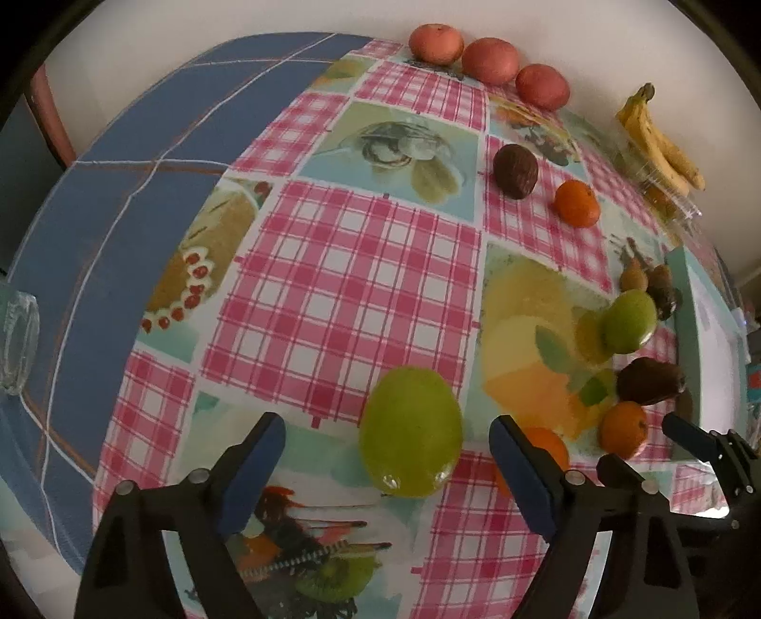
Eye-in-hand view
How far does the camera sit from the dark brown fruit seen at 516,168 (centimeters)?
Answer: Estimated at 16.1 centimeters.
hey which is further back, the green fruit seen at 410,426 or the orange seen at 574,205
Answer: The orange, it's more distant.
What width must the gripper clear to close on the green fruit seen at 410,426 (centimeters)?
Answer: That'd be about 3.7 centimeters.
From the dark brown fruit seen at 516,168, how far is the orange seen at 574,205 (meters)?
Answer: Looks like 0.052 meters.
